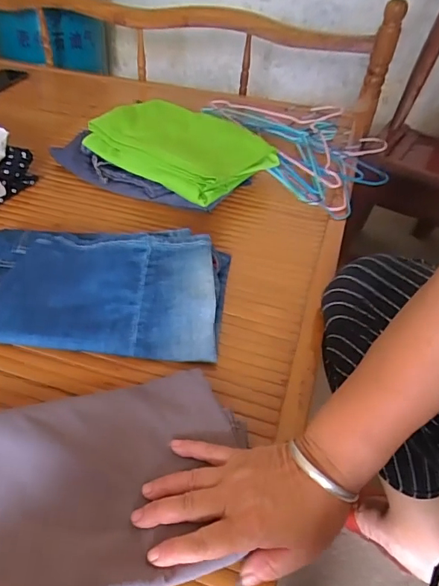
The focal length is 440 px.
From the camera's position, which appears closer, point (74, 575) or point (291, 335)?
point (74, 575)

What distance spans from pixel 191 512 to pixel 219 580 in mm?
60

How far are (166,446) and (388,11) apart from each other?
1.05m

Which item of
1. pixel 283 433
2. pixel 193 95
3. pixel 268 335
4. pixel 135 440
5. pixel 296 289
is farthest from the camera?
pixel 193 95

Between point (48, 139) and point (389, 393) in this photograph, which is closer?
point (389, 393)

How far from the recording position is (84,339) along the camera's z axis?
0.46 meters

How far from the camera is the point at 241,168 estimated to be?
73.7 cm

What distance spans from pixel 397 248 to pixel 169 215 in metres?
0.87

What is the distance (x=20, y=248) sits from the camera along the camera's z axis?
1.840ft

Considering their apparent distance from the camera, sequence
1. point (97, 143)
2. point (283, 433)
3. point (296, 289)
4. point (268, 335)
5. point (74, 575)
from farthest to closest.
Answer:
point (97, 143), point (296, 289), point (268, 335), point (283, 433), point (74, 575)

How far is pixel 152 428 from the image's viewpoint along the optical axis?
1.237 feet

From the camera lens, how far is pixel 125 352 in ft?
1.50

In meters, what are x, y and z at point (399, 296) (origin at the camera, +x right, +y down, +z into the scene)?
(0.178, 0.007, 0.459)

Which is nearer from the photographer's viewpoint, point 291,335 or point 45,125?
point 291,335

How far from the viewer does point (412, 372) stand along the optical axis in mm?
309

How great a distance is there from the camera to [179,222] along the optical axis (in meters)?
0.69

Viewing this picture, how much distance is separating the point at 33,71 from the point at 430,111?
119.5 cm

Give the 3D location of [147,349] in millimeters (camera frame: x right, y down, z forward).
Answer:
(-78, 62, 460)

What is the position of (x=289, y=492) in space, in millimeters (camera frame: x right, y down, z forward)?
(47, 139, 298)

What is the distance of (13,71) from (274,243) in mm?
982

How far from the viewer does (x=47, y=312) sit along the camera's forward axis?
47.6 cm

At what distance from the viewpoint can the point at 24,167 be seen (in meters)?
0.73

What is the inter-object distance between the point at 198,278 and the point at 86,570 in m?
0.32
